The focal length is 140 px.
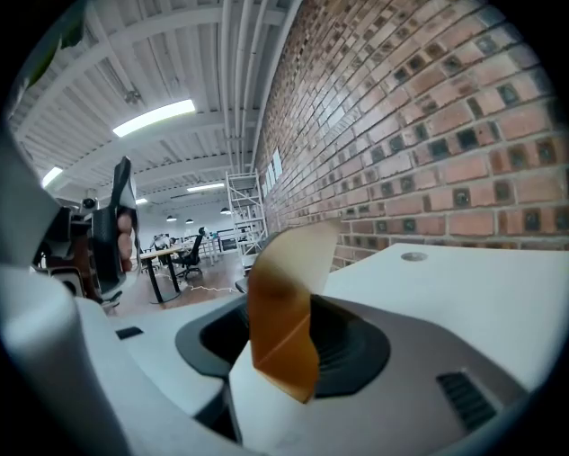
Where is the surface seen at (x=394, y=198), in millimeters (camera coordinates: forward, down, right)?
(353, -92, 342)

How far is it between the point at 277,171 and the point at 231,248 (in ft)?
12.815

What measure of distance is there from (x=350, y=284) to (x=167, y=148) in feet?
13.035

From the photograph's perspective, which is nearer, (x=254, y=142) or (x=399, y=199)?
(x=399, y=199)

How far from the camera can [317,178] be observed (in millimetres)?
739

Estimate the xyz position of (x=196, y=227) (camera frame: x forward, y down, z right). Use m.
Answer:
(4.336, -0.026, -3.129)

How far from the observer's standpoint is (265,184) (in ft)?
6.924

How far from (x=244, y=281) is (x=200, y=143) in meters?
3.208

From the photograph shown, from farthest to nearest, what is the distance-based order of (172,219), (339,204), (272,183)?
(172,219)
(272,183)
(339,204)

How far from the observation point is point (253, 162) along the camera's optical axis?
10.236ft

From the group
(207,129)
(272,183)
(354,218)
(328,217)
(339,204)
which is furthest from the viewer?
(207,129)

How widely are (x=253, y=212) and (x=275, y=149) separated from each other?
1.863m

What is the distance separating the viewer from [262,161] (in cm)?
213.2

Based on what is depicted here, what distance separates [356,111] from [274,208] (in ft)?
4.960

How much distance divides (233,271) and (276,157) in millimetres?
2414

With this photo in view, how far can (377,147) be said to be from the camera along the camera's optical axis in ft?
1.180

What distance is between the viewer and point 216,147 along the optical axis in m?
2.874

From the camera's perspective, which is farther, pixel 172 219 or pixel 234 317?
pixel 172 219

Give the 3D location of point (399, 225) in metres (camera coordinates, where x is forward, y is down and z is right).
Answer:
(0.350, -0.008, 0.357)

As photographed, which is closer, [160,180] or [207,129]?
[207,129]

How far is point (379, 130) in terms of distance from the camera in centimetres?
33.1

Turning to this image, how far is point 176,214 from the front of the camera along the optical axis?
4289mm

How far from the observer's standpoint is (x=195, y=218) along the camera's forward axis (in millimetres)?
4292
